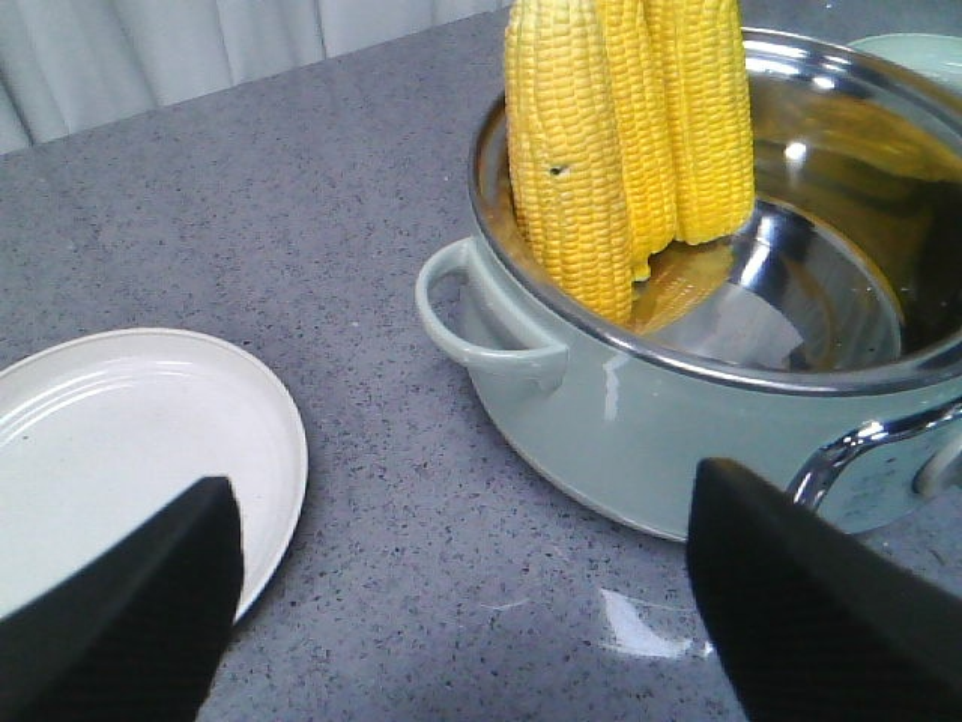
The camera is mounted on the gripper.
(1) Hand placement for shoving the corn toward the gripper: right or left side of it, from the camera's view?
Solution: Right.
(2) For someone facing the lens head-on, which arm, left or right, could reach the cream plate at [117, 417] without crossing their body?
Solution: Right.
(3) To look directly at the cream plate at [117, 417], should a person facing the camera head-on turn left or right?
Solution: Right.
